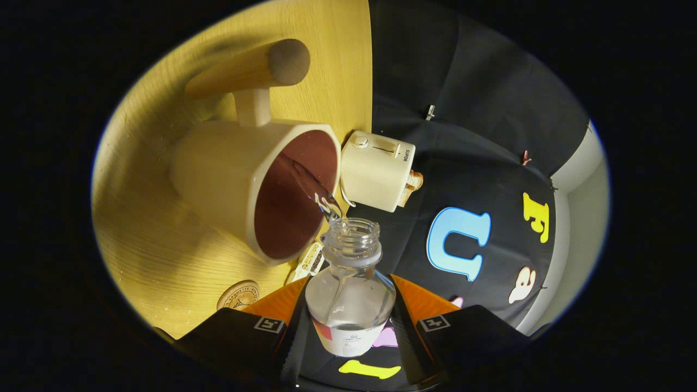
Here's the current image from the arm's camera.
Find the depth of the round wooden coaster at pixel [239, 294]. Report lengths in centimeters. Number only.
19.0
Let me know whether the cream toaster at pixel [377, 170] is farther from the camera than 77cm. Answer yes or no.
no
Work out how far the cream cup at pixel [228, 174] is from the camera's viewpoint. Report lengths in centimeters. Number only.
4.5
Does the camera see point [426, 286] at a greater distance than point [346, 250]? Answer yes or no.
yes
distance from the cream cup at pixel [228, 174] to the cream toaster at pixel [377, 170], in centimeters? Number only.
36.2
depth of point [261, 253]
Report lengths in centimeters. Number only.
6.2
What's the distance from my viewpoint to point [415, 199], in centimeters? Number only.
71.9
What depth would a depth sensor at the camera report for point [333, 104], in centimeters? Number only.
30.8
